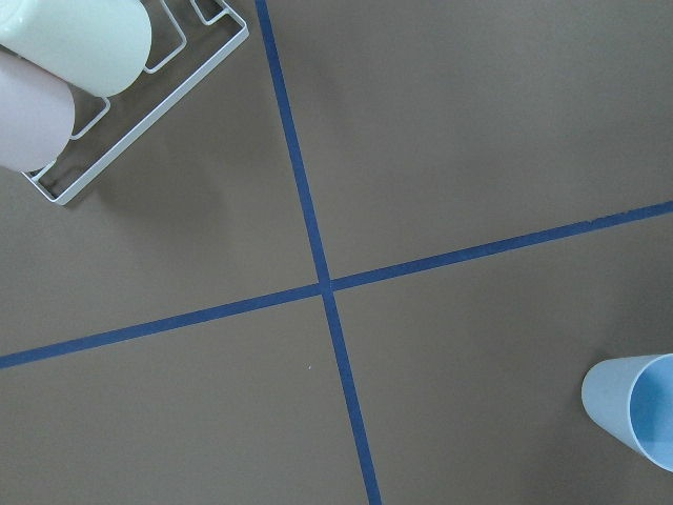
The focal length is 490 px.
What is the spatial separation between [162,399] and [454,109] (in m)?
0.35

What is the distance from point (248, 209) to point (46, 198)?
0.574 ft

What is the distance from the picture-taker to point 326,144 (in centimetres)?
42.8

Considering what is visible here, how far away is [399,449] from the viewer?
0.40 m

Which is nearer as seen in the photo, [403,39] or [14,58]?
[14,58]

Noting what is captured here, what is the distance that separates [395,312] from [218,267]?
0.509 feet

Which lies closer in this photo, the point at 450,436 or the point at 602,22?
the point at 450,436

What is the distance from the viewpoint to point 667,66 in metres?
0.44

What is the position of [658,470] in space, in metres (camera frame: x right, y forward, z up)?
(0.264, 0.399, -0.177)

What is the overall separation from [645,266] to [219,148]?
381 millimetres

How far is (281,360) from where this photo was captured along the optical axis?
0.41m

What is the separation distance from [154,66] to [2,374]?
11.45 inches

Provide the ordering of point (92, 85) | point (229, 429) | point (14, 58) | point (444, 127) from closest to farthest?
1. point (14, 58)
2. point (92, 85)
3. point (229, 429)
4. point (444, 127)

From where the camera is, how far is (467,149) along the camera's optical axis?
428 millimetres

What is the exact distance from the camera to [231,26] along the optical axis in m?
0.44

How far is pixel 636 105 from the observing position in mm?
434

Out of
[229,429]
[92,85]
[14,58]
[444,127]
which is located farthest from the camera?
[444,127]

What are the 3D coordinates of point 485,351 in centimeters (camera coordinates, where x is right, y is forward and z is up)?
(12.4, 40.8, -8.1)

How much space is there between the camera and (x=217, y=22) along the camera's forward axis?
436 mm

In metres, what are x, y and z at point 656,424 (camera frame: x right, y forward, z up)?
(0.249, 0.379, -0.132)

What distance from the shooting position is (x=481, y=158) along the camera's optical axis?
1.403 feet

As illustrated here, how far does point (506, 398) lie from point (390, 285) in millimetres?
132
